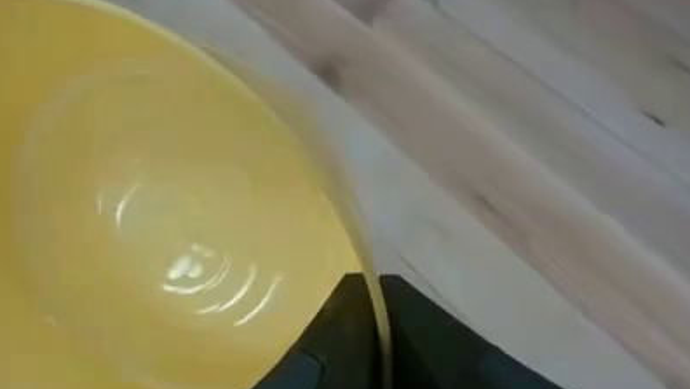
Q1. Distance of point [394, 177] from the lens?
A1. Around 0.333 m.

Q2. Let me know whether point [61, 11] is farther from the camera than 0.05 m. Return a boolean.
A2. True

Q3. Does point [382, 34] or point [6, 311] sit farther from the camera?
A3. Point [382, 34].

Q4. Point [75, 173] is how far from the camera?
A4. Around 0.138 m.

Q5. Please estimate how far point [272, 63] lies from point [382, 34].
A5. Around 0.077 m.

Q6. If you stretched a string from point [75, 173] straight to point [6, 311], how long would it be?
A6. Around 0.040 m.

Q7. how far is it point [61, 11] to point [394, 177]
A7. Around 0.249 m.

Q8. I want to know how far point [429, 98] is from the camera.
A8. Around 0.329 m.

